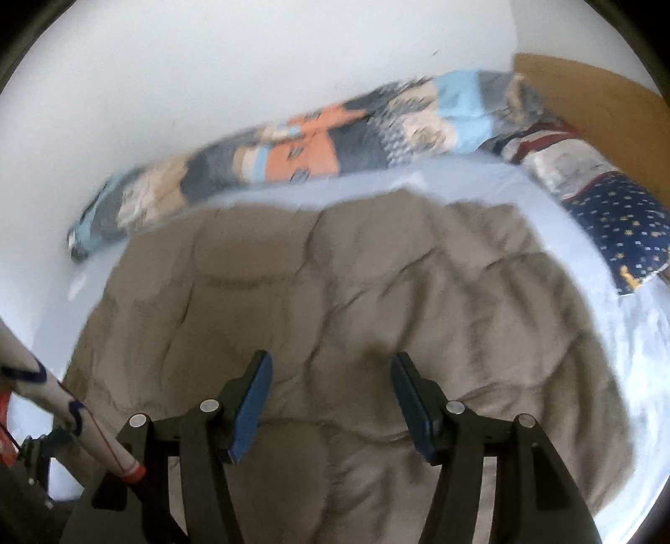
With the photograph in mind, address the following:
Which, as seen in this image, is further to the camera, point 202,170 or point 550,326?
point 202,170

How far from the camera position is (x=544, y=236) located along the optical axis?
1.010 feet

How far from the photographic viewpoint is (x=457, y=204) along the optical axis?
0.207 metres

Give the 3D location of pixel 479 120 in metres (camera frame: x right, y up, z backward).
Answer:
(0.372, 0.416, -0.462)

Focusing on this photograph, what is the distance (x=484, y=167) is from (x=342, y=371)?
64.1 centimetres

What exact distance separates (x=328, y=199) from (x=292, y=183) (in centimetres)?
13.9

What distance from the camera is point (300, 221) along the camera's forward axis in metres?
0.201

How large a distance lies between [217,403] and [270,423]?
0.047 meters

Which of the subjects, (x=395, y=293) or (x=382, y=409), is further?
(x=395, y=293)

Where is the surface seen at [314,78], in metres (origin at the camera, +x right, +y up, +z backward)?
(-0.061, 0.827, -0.770)

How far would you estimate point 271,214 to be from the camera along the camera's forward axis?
0.666ft

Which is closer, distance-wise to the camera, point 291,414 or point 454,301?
point 291,414

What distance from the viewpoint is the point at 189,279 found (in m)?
0.173

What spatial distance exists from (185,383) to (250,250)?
103mm

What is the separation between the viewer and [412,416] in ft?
0.255

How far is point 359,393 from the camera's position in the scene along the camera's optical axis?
11.4 centimetres

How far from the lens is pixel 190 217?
0.210 meters
